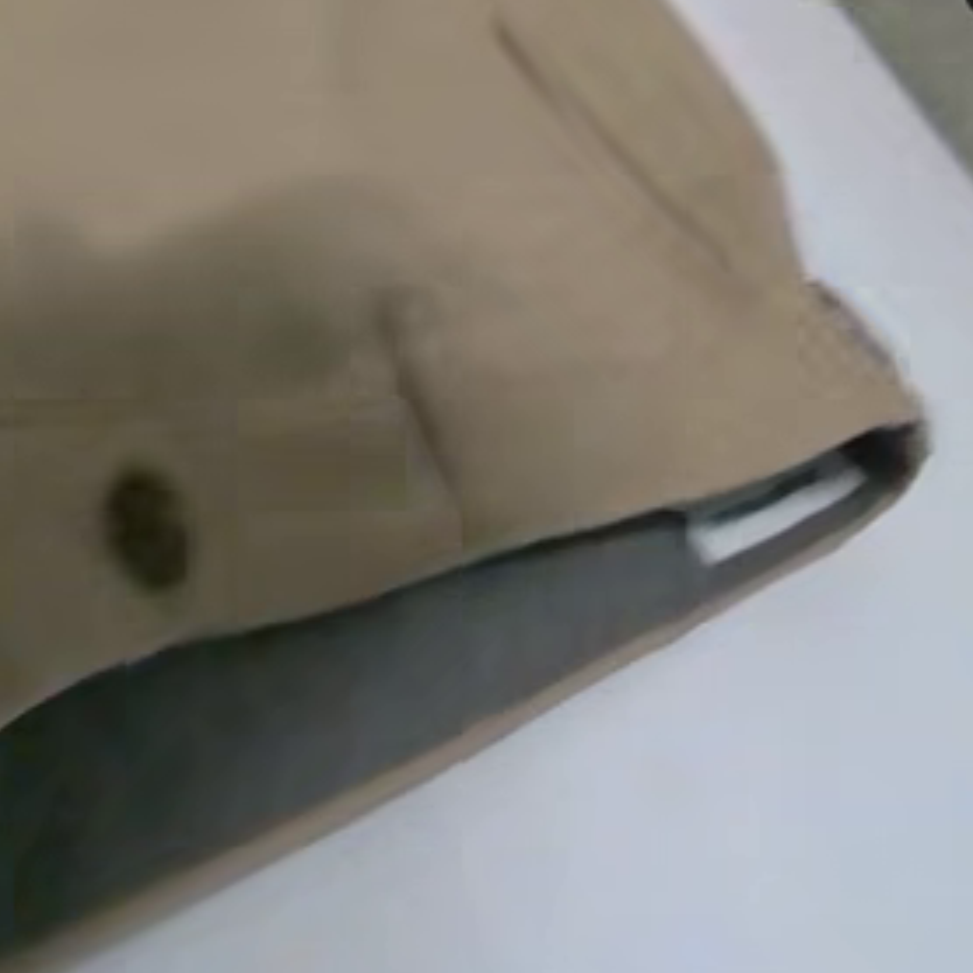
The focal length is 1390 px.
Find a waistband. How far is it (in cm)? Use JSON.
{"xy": [218, 698], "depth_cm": 22.7}
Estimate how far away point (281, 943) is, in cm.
20.8
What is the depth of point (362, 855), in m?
0.226
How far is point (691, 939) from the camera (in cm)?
26.1
